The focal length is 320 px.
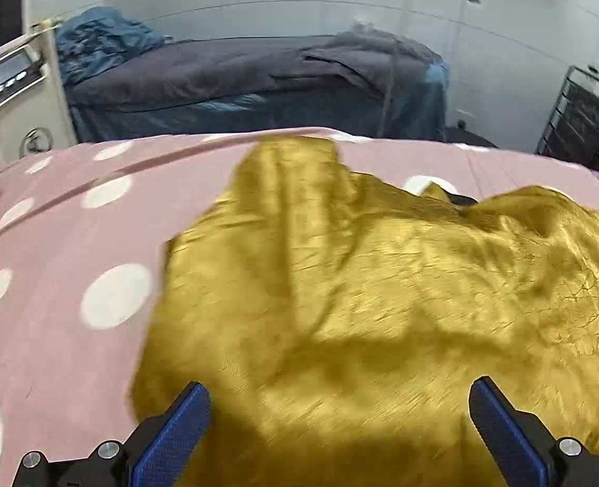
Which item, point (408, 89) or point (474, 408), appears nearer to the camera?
point (474, 408)

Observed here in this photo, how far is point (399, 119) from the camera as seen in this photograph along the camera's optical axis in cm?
82.3

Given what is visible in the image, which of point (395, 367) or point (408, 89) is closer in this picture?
point (395, 367)

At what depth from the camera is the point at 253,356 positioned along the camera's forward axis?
133 mm

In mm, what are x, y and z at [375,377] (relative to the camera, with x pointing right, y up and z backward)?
(31, -55, -123)

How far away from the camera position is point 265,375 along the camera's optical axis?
0.128 m

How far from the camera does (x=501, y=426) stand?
0.068 meters

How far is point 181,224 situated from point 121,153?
249 mm

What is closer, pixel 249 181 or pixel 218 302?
pixel 218 302

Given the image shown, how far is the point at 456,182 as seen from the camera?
382 mm

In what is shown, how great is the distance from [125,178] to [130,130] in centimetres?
94.9

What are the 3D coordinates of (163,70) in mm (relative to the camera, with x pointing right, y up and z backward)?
(-514, 647, -995)

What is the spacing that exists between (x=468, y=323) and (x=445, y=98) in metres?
0.904

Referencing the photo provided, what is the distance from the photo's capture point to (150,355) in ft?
0.460

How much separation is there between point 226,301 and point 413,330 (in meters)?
0.091

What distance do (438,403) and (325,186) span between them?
0.146 meters

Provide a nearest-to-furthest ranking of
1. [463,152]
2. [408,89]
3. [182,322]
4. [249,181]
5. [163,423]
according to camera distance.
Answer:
[163,423]
[182,322]
[249,181]
[463,152]
[408,89]

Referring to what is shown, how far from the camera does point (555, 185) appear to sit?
379mm

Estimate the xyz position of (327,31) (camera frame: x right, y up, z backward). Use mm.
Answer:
(97, 1018, -1301)

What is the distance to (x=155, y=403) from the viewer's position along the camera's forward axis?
0.428ft

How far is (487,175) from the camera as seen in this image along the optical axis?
1.302 feet

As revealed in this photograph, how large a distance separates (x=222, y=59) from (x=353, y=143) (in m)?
0.731

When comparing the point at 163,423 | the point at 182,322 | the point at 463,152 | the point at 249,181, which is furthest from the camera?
the point at 463,152
